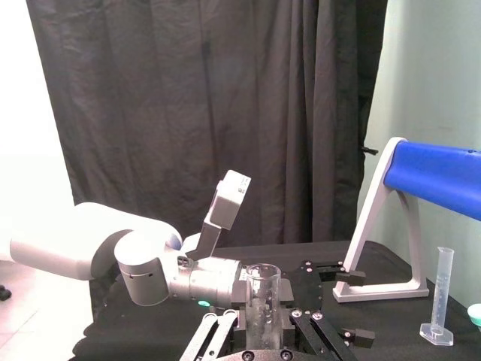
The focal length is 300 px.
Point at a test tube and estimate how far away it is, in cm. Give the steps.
Position in the image: (263, 311)
Opposite edges: (246, 306), (279, 306)
Size in the image = 279 - 246 = 33 px
Real size ≈ 1.6 cm
Depth = focal length · real size / size in the image = 300 · 1.6 / 33 = 14.5 cm
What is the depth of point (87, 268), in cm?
35.8
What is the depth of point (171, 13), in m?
1.095
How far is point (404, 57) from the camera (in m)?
1.020
